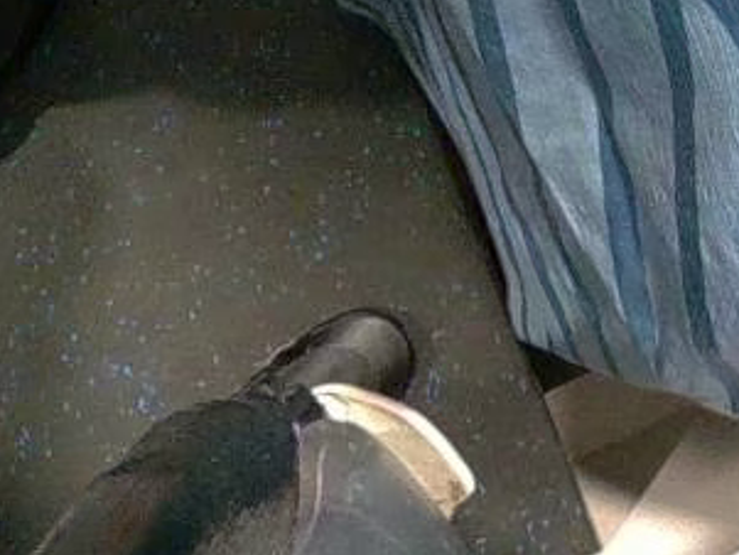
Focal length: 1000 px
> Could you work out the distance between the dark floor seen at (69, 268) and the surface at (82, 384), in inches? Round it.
around 3 in
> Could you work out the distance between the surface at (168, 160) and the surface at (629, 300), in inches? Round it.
around 14 in
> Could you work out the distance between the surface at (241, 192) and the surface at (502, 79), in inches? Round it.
around 12 in
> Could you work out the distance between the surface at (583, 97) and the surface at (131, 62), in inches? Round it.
around 15 in
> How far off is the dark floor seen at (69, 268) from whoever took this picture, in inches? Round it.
around 25 in
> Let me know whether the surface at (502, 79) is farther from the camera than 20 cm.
yep
